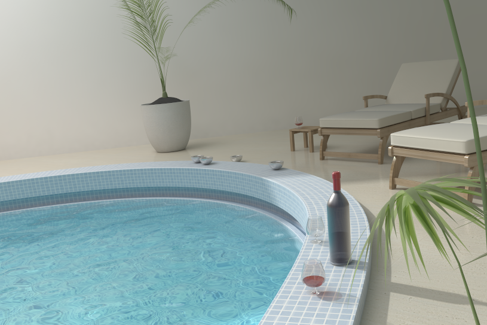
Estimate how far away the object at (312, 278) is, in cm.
219.5
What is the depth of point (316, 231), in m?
2.756
